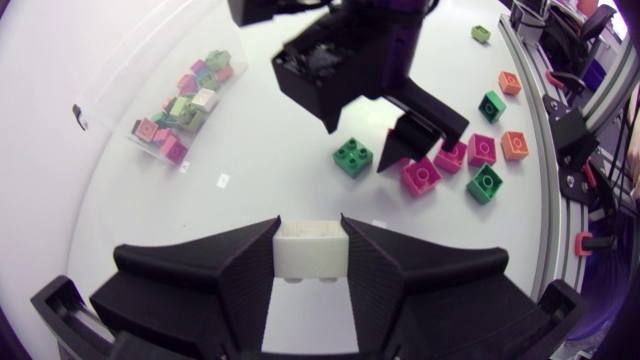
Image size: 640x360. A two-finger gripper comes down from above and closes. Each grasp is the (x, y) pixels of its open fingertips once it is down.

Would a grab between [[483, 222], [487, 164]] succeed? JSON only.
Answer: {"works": false, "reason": "blocked"}

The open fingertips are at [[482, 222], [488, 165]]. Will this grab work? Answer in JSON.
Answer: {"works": false, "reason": "blocked"}

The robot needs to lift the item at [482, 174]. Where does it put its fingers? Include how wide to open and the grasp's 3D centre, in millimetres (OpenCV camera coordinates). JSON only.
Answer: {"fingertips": [[467, 210], [501, 174]], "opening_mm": 70, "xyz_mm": [195, 32, 196]}

